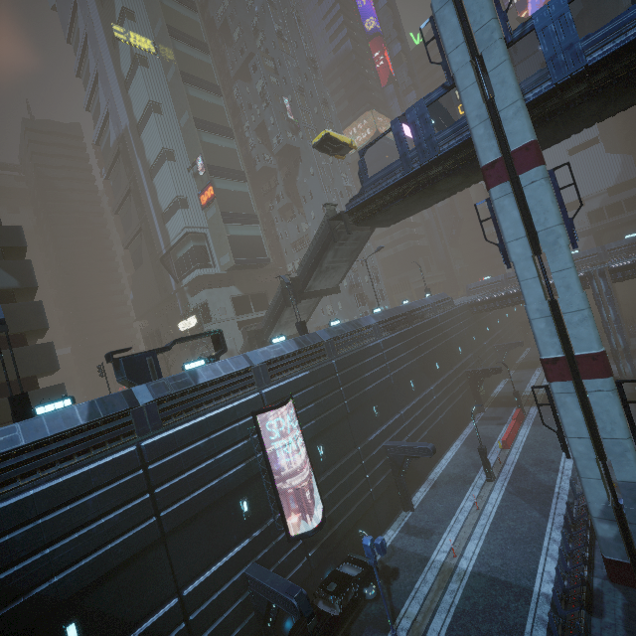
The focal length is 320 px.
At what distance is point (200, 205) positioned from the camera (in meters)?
39.5

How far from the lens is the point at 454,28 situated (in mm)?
14148

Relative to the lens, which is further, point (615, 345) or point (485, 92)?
point (615, 345)

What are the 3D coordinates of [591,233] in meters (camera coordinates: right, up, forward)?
(53.43, 16.58, 62.06)

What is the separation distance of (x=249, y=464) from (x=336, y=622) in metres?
7.75

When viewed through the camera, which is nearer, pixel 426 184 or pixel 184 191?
pixel 426 184

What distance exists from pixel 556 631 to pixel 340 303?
134 feet

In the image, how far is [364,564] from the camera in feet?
55.1

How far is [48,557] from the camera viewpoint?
1001cm

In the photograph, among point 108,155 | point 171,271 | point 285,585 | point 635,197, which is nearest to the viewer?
point 285,585

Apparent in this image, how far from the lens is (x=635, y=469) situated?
12719mm

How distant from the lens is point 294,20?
54250mm

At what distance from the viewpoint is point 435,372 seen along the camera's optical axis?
3141cm

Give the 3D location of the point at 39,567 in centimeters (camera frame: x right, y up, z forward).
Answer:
(-861, -772, 982)

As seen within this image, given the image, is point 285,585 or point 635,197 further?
point 635,197

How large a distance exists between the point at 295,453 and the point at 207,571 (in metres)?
6.34

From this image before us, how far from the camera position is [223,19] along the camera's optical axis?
5425 centimetres

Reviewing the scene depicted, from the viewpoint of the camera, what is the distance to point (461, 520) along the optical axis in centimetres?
2027

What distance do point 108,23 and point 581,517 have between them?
6855 centimetres

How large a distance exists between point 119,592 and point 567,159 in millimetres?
86328

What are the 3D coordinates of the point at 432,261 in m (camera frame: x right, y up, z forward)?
(27.00, 13.21, 74.81)

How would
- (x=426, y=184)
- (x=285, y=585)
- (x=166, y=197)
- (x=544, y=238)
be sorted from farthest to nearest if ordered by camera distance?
(x=166, y=197), (x=426, y=184), (x=544, y=238), (x=285, y=585)

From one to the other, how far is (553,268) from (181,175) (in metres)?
39.6
